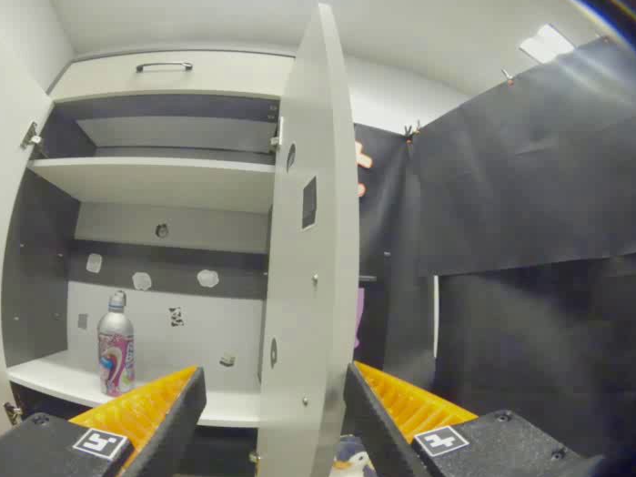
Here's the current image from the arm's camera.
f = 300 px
Q1. So how much further back is the spot at pixel x=181, y=277 than the spot at pixel x=144, y=400, then? No need to be exact.
A1. 0.47 meters

Q2. I'd like the distance from the camera to the bottle near x=116, y=344. No need to be exact.
A2. 0.30 meters

Q3. How far does the camera sit from the spot at pixel x=332, y=323? No need to be exact.
A3. 0.15 meters

